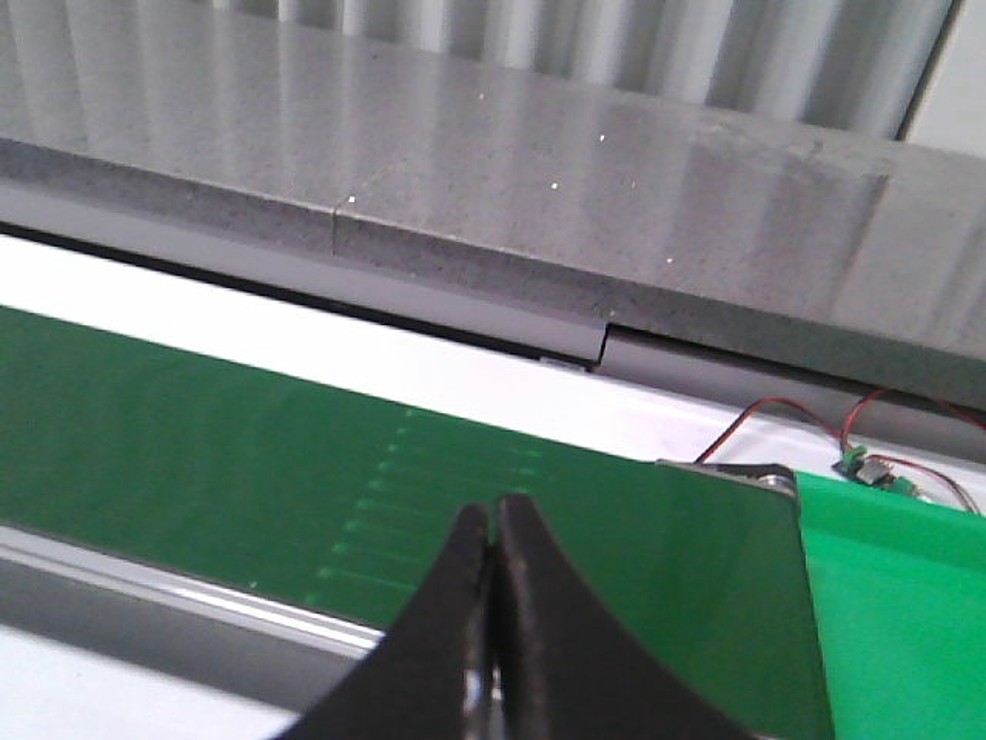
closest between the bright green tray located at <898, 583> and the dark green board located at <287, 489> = dark green board
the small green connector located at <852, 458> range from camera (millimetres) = 548
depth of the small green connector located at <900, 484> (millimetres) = 524
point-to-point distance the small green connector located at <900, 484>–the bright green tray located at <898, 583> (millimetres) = 86
